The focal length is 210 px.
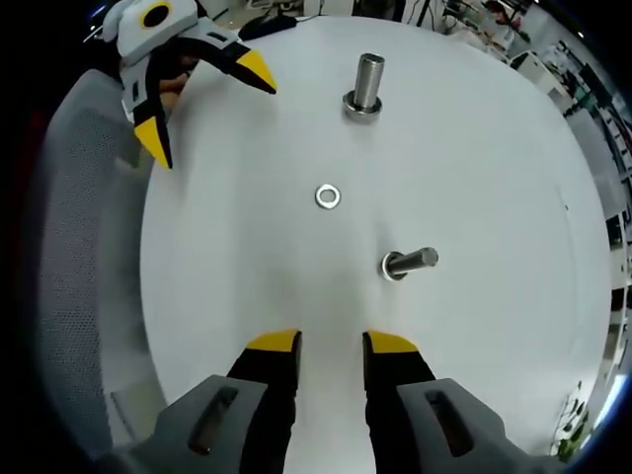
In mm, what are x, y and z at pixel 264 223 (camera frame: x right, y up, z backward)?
(-43, 13, -149)

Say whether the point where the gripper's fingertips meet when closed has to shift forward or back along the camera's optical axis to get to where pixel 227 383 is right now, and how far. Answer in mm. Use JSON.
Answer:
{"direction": "back", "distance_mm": 68}

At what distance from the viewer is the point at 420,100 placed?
178 mm

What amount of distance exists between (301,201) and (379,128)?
0.333ft

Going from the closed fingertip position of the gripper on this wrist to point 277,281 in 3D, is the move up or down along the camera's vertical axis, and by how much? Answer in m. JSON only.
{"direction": "up", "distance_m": 0.034}

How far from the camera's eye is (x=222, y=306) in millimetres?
137

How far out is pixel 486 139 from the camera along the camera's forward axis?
171mm

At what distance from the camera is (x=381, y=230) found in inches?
5.83

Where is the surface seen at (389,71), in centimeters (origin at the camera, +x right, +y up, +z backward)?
(8.5, 21.6, -18.9)

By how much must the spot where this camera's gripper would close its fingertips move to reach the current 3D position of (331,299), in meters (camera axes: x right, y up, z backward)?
(0.002, 0.023, -0.013)

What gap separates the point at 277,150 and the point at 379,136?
90mm

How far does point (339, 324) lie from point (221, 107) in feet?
0.79

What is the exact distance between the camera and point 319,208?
15.1cm

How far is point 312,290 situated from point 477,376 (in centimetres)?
17.5

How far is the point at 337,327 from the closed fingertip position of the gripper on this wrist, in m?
0.01

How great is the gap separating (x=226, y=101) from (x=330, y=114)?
121 millimetres

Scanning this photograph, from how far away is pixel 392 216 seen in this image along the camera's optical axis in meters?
0.15

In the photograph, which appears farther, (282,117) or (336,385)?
(282,117)

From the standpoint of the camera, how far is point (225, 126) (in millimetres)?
169

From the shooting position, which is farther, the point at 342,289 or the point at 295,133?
the point at 295,133

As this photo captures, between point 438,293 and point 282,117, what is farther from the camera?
point 282,117

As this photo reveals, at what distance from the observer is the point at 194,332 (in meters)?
0.13

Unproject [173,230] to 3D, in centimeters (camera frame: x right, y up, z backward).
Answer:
(-13.0, 1.0, -14.8)

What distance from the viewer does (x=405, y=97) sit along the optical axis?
0.586 ft
